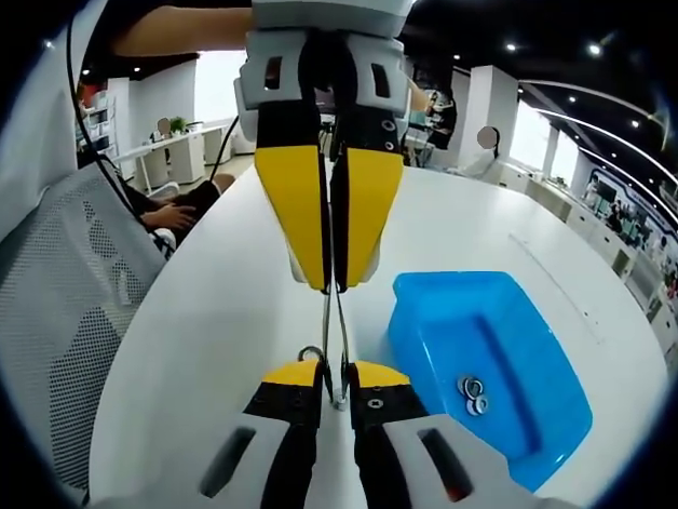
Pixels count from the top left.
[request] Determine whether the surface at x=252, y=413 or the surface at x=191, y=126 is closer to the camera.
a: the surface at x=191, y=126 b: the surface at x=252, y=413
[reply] b
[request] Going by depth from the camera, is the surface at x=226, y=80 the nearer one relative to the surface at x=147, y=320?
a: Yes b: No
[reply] b
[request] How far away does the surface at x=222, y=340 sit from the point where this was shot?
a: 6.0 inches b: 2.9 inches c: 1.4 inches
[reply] a
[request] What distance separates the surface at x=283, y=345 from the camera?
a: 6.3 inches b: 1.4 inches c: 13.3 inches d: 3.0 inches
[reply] a
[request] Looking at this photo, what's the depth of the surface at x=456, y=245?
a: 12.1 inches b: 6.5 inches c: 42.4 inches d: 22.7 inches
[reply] a
